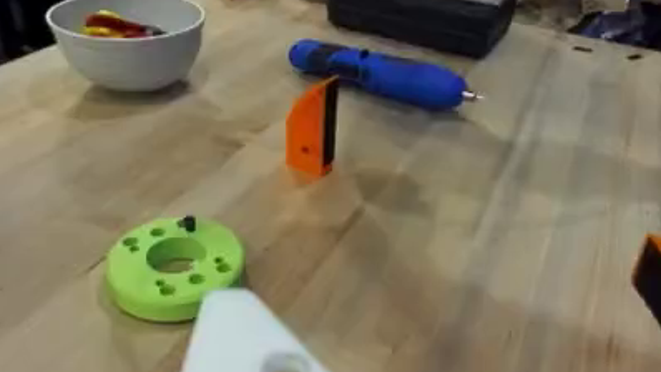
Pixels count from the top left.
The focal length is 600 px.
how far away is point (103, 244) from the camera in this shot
The z-distance from the camera to point (103, 244) is 438 mm.
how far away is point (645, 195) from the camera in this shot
The z-distance from the camera to point (645, 195) is 535 mm.
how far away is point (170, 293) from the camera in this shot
The z-distance from the camera to point (170, 293) is 380 mm.
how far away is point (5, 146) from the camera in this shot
The z-distance from the camera to point (5, 146) is 546 mm.
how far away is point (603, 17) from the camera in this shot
The z-distance from the camera to point (603, 17) is 1251 mm.
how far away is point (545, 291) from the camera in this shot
The z-distance from the camera to point (545, 291) is 419 mm.
